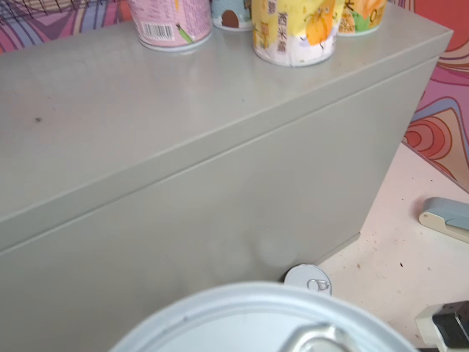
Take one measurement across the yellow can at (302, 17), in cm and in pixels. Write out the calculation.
Actual size ≈ 7.2 cm
Edges: (252, 17), (340, 17)
Size in the image = 340 - 252 = 88 px
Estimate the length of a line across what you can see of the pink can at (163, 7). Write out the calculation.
Actual size ≈ 6.8 cm
Edges: (131, 11), (209, 3)
Size in the image = sqrt((209 - 131)^2 + (11 - 3)^2) = 78 px
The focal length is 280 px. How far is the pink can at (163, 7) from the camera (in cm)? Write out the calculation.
Depth = focal length * actual size / size in the image = 280 * 6.8 / 78 = 24.4 cm
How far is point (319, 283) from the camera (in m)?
0.441
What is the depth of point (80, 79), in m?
0.238
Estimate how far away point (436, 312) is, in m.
0.274
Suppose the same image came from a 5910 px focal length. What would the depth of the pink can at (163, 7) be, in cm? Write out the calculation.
Depth = focal length * actual size / size in the image = 5910 * 6.8 / 78 = 515.2 cm
